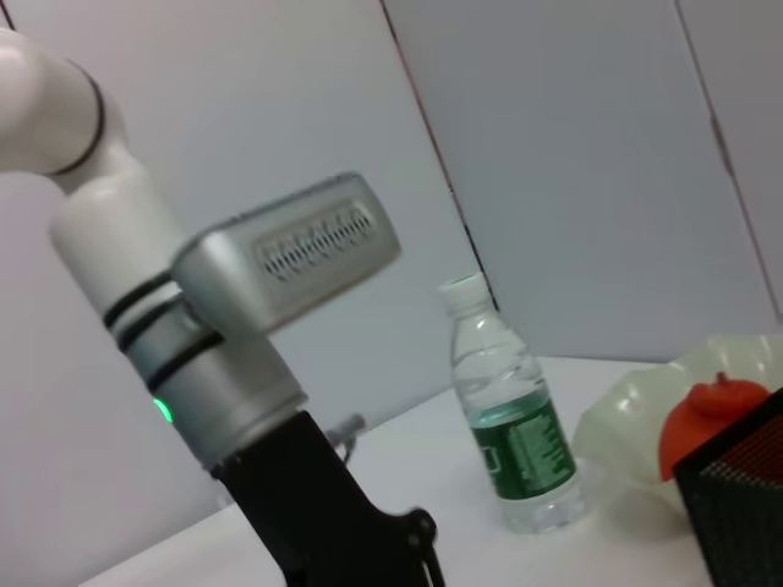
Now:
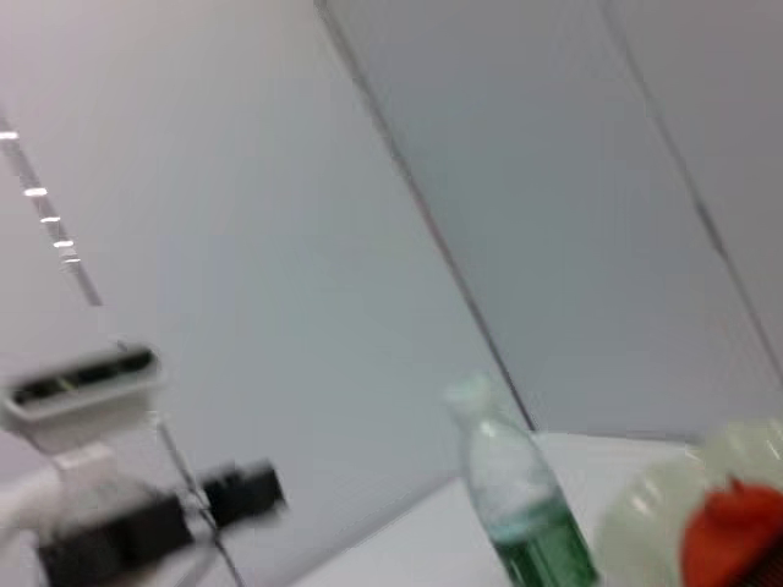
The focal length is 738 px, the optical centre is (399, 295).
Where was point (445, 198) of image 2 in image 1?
[447, 111]
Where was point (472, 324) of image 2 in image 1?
[464, 244]
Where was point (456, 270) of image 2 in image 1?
[452, 188]
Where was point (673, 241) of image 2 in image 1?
[676, 155]
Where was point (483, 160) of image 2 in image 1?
[489, 69]
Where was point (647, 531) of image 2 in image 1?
[626, 429]
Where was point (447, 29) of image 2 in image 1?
out of view
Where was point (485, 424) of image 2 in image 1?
[476, 313]
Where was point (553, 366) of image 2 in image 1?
[541, 287]
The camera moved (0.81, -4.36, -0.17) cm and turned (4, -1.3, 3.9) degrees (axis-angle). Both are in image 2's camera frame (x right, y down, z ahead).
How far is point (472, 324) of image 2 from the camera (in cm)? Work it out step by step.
Match in image 1: (464, 244)
Lens distortion: small
Corrected for the turn = (464, 244) rotated by (-4, 1.3, -3.9) degrees = (479, 291)
Parallax in y = 291 - 324 = -33 px
Pixels from centre = 291 - 295 = -4 px
Depth = (focal length × move down - pixels from centre × move ahead) / parallax = (738 × (-4.36) - (-4) × (-0.17)) / (-33) = (-3217.68 - 0.68) / (-33) = -3218.36 / (-33) = 97.5 cm
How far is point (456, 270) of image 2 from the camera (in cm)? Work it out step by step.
Match in image 1: (452, 188)
Lens distortion: small
Corrected for the turn = (452, 188) rotated by (-4, 1.3, -3.9) degrees = (463, 236)
Parallax in y = 236 - 270 = -34 px
Pixels from centre = 236 - 295 = -59 px
Depth = (focal length × move down - pixels from centre × move ahead) / parallax = (738 × (-4.36) - (-59) × (-0.17)) / (-34) = (-3217.68 - 10.03) / (-34) = -3227.71 / (-34) = 94.9 cm
